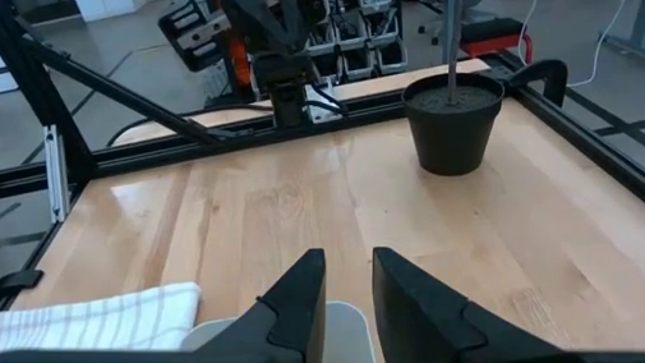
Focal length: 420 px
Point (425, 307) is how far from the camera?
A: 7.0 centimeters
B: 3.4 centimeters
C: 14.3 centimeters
A

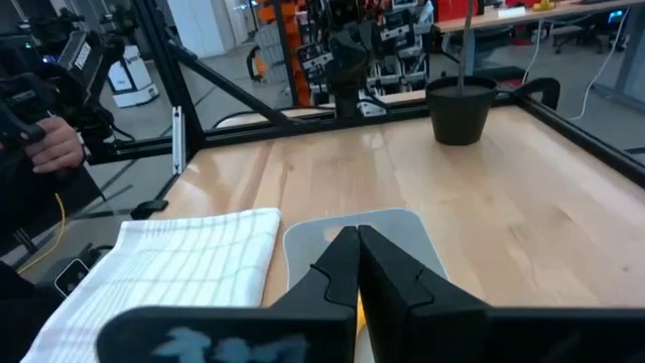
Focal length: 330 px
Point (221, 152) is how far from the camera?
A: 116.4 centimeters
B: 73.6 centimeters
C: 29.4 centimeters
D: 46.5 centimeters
B

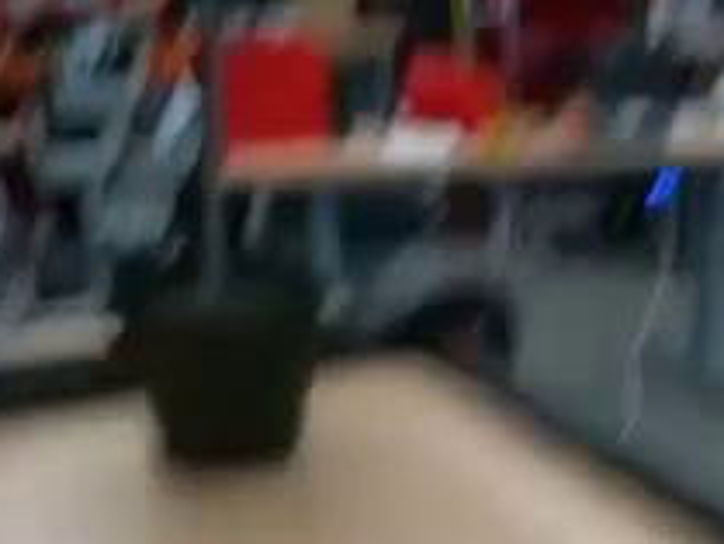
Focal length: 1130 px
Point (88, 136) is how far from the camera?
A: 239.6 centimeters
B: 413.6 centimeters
A

